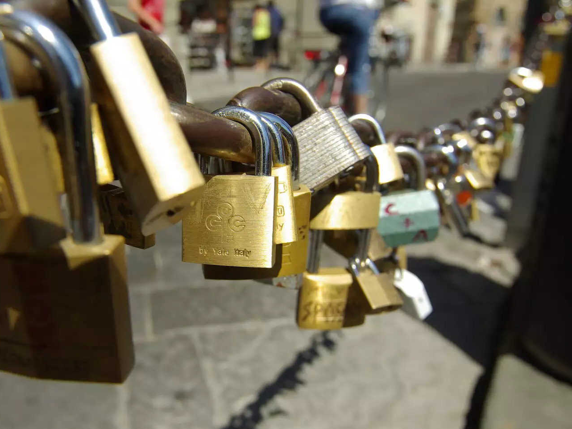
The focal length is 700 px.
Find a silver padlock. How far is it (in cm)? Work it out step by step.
Pixel: (321, 138)
Opposite edges: (289, 78), (339, 173)
Apparent size = sqrt((339 - 289)^2 + (173 - 78)^2) = 107 px
Physical size ≈ 5.9 cm
Depth = focal length * physical size / apparent size = 700 * 5.9 / 107 = 38.6 cm
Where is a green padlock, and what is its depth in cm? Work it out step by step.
Pixel: (410, 207)
Opposite edges: (404, 245), (416, 150)
Apparent size = sqrt((416 - 404)^2 + (245 - 150)^2) = 96 px
Physical size ≈ 6.7 cm
Depth = focal length * physical size / apparent size = 700 * 6.7 / 96 = 48.9 cm
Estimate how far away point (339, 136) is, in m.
0.384
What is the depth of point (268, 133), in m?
0.352
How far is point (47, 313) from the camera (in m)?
0.319
